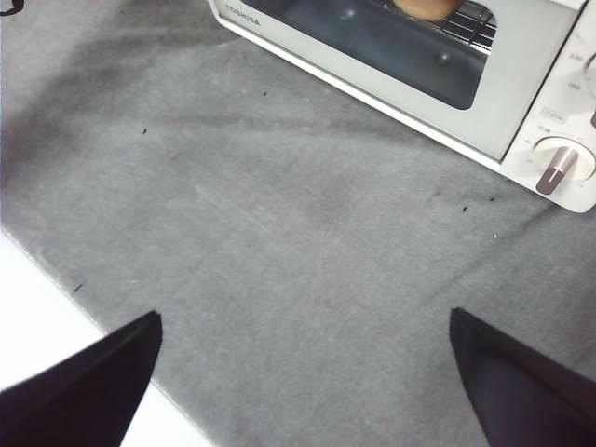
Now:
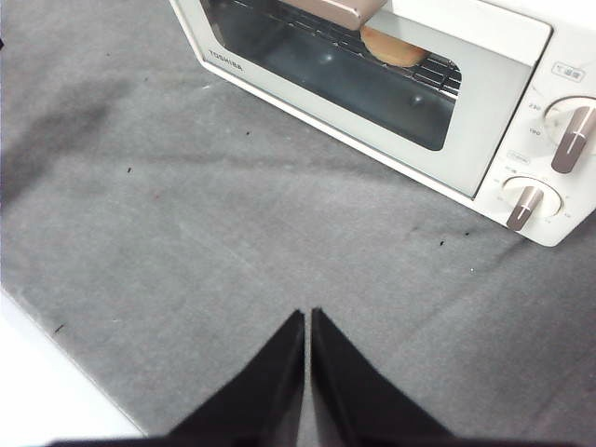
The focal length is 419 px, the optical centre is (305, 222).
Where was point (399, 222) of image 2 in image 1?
[420, 186]
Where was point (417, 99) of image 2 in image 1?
[444, 57]
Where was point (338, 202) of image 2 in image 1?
[357, 166]
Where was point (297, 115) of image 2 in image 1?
[316, 74]
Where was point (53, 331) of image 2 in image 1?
[72, 290]
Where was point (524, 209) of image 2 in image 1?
[557, 171]
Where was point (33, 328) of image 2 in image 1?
[53, 287]
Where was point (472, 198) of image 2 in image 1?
[500, 161]
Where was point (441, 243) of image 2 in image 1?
[464, 209]
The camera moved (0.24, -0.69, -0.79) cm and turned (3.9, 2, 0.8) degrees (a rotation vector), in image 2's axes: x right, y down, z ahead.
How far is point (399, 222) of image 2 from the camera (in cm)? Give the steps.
Match in image 1: (420, 186)
Lens distortion: small
Without the rotation = (420, 186) rotated by (-3.9, -2, -0.8) degrees = (404, 213)
Shift in y = 213 − 222 = -9 px, too small to triangulate
Depth ≈ 36.5 cm
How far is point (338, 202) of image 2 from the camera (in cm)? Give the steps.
Match in image 1: (357, 166)
Lens distortion: small
Without the rotation = (357, 166) rotated by (-3.9, -2, -0.8) degrees = (341, 194)
Shift in y = 194 − 202 = -8 px, too small to triangulate
Depth ≈ 38.1 cm
